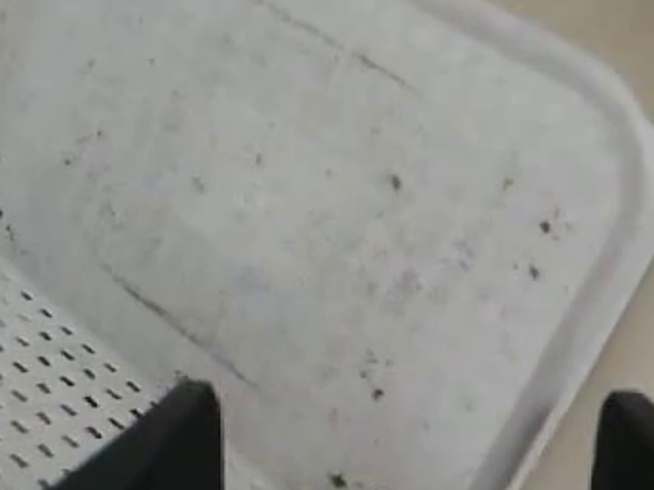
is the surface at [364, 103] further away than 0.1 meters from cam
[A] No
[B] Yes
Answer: B
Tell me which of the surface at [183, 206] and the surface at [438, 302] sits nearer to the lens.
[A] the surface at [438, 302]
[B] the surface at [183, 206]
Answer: A
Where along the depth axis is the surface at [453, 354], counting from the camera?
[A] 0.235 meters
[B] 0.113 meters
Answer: A
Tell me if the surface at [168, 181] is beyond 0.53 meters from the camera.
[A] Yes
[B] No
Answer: B
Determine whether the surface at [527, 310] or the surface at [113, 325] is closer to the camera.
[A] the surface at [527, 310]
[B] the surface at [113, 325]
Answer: A
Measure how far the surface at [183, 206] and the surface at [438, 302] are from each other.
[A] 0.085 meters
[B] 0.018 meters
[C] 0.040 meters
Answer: A
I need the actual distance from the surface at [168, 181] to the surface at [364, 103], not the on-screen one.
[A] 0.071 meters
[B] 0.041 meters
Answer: A
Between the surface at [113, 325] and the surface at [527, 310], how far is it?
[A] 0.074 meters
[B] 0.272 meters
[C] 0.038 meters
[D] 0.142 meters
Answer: D
